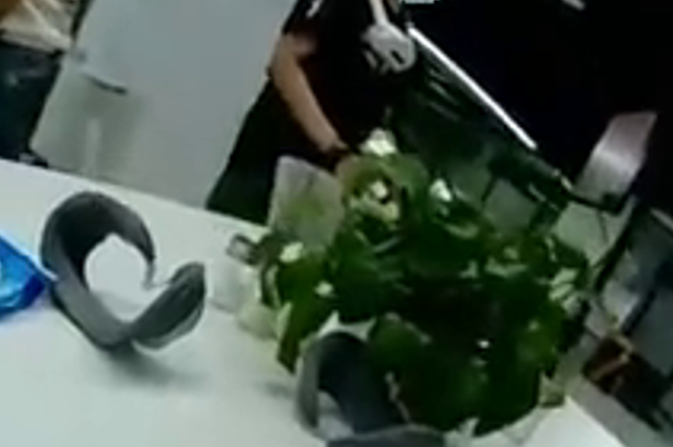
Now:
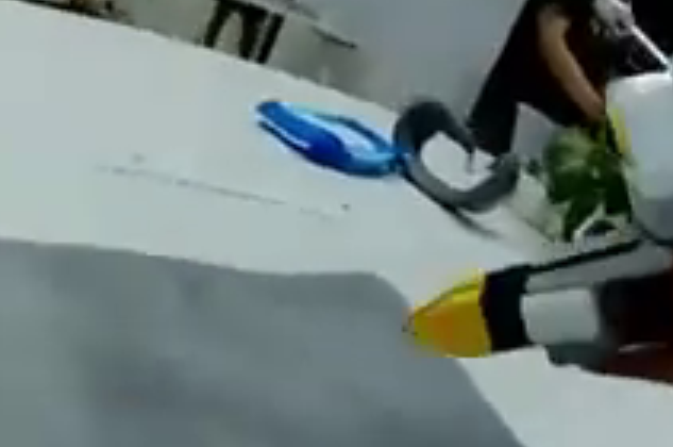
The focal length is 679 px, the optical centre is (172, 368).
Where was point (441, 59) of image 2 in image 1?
[213, 101]
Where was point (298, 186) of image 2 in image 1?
out of view
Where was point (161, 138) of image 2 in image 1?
out of view
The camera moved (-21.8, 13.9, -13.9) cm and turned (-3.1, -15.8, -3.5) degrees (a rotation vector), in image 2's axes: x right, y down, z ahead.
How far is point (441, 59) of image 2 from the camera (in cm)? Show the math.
In image 1: (213, 101)
Lens distortion: too large to triangulate
Depth by eye ≈ 272.7 cm
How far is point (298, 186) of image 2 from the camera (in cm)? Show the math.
In image 1: out of view, so can't triangulate
Depth by eye ≈ 58.6 cm
